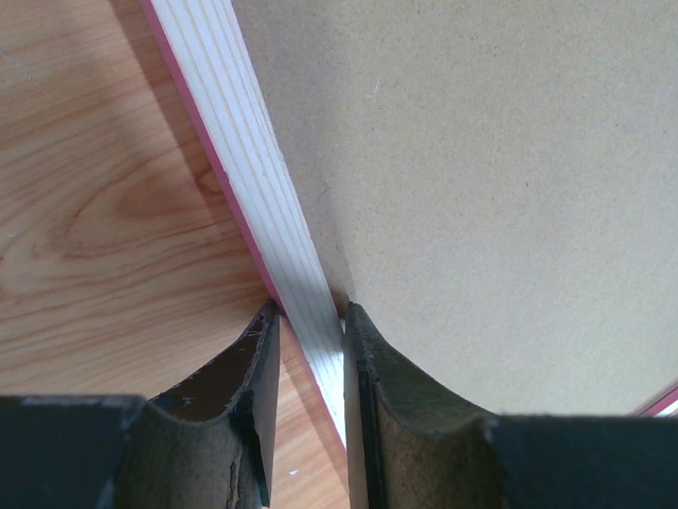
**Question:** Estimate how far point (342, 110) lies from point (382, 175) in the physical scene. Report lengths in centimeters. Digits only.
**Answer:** 2.4

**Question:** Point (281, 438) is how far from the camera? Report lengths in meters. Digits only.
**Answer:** 0.183

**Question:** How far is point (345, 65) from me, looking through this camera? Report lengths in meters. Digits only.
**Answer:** 0.116

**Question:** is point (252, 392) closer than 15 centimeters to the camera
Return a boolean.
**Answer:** True

